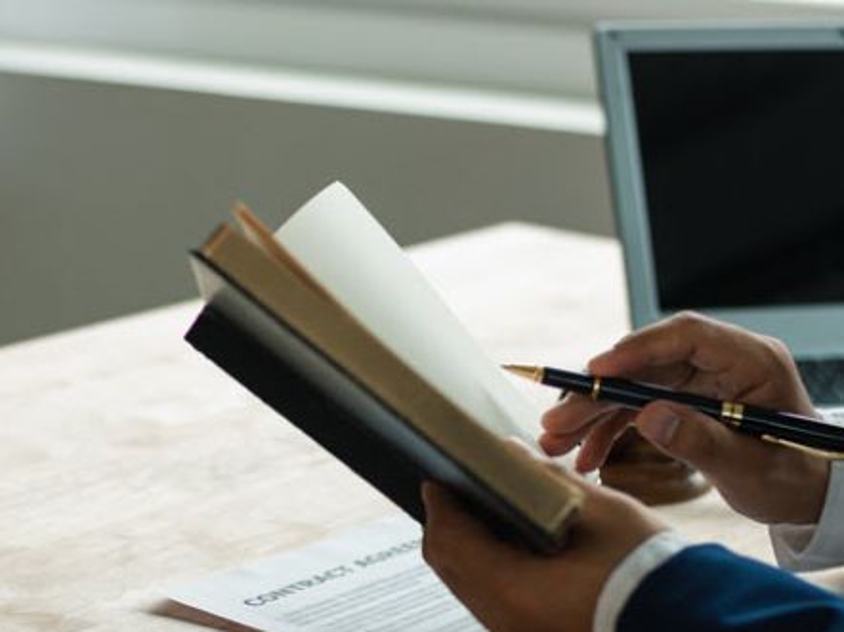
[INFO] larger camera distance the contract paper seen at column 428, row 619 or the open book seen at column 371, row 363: the contract paper
